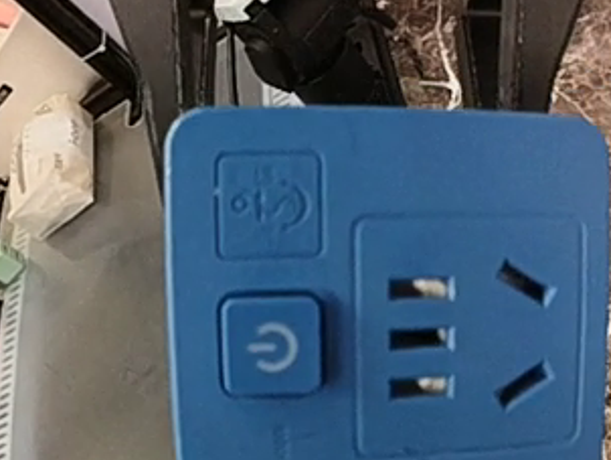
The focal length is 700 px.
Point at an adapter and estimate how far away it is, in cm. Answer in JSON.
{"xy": [389, 286], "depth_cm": 8.7}
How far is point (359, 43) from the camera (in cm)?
59.6
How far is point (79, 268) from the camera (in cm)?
66.3
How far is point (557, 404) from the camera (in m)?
0.09
